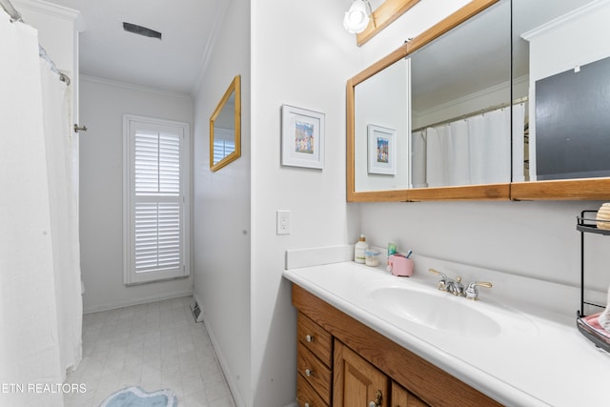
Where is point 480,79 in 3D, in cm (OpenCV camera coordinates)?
(68, -48, 98)

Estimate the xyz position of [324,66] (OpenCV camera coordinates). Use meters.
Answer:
(0.11, -0.78, 1.45)

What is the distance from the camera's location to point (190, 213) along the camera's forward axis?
126 inches

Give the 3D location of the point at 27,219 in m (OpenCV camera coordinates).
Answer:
(-1.07, 0.06, 0.98)

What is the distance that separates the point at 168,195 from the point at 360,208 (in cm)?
249

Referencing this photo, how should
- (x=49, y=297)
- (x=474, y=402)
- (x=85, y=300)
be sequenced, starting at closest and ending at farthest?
(x=474, y=402) < (x=49, y=297) < (x=85, y=300)

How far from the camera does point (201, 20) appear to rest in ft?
6.29

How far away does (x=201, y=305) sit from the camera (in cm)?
260

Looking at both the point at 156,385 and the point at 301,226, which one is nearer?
the point at 301,226

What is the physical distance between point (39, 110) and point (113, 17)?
1.32 metres

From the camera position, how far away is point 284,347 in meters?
1.32

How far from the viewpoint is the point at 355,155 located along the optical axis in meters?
1.49

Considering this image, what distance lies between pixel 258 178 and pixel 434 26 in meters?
1.03

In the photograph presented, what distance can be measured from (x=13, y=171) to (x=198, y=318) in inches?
78.9

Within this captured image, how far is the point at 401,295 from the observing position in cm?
108

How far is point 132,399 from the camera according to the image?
148cm

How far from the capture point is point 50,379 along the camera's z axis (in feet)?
3.41

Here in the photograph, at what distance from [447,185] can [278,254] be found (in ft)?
2.76

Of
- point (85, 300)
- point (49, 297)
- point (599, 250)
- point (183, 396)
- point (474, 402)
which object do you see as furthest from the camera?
point (85, 300)

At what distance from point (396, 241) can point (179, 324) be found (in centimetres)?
223

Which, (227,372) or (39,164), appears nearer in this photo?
(39,164)

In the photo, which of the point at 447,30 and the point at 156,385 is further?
the point at 156,385

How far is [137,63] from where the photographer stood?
248cm
